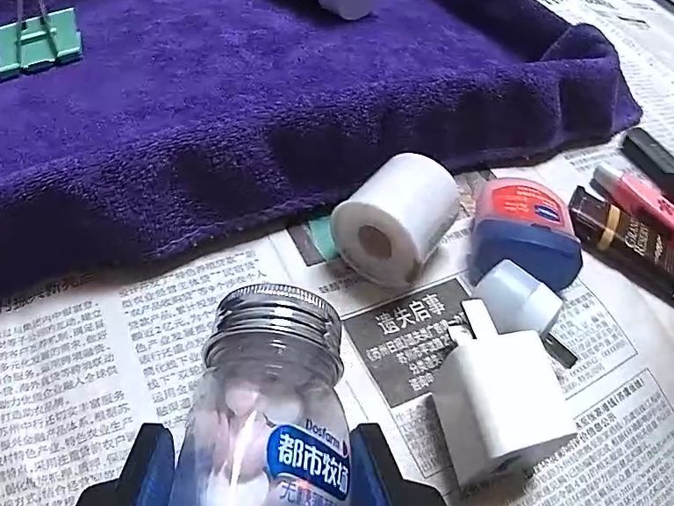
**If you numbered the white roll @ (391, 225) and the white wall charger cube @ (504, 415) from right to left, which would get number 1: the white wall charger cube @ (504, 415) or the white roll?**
the white wall charger cube

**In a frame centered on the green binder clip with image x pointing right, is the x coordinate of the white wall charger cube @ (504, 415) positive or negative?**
positive

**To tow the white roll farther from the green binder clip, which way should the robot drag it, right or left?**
right

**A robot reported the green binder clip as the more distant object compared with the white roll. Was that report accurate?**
yes

